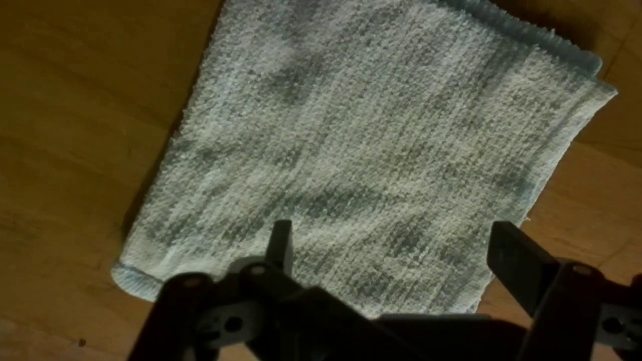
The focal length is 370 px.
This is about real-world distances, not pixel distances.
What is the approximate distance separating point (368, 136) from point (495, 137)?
0.068 m

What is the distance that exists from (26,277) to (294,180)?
0.590ft

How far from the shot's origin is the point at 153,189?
206 millimetres

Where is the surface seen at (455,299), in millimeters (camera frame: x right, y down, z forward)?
(78, 68, 216)

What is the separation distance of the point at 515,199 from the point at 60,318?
286 millimetres

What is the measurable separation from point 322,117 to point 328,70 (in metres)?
0.024

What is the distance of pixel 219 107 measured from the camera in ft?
0.640

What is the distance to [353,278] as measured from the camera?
21.8 cm

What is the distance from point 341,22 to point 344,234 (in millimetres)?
114

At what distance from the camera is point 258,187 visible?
0.206 m

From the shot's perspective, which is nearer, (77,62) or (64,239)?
(77,62)

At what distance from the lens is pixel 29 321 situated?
0.237m

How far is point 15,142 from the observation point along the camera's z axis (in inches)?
8.12

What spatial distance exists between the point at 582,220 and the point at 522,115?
0.076m

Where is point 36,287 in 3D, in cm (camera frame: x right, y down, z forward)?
(-17.8, 6.5, 23.0)

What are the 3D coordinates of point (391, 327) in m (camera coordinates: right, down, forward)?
(0.016, 0.034, 0.088)

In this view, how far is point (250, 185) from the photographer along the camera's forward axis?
8.10 inches

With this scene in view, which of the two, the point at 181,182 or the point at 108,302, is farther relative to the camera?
the point at 108,302

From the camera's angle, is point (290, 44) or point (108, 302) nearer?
point (290, 44)

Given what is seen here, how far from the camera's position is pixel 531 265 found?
0.420 feet

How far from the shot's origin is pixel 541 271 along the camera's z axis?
0.124 meters
